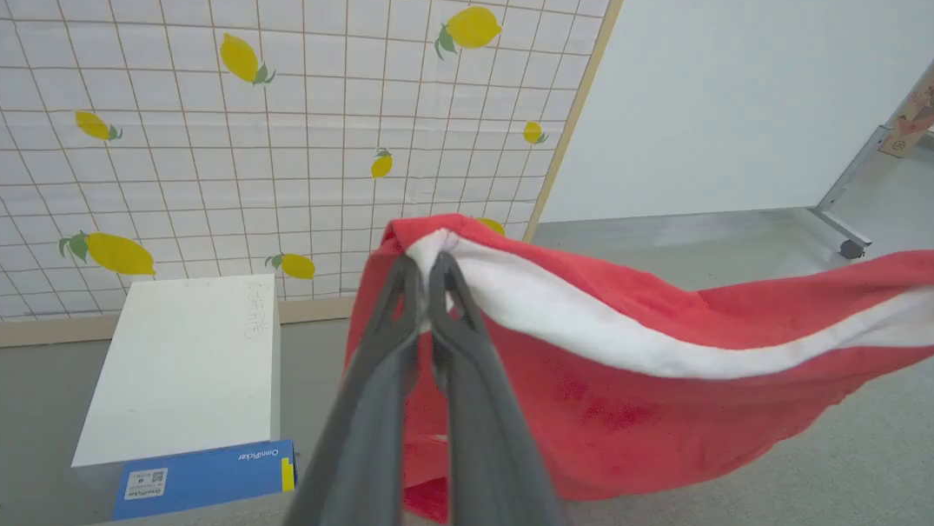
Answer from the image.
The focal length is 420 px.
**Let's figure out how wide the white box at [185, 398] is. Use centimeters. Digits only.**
23.5

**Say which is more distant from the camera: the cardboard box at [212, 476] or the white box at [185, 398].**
white box

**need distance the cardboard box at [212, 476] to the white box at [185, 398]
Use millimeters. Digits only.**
118

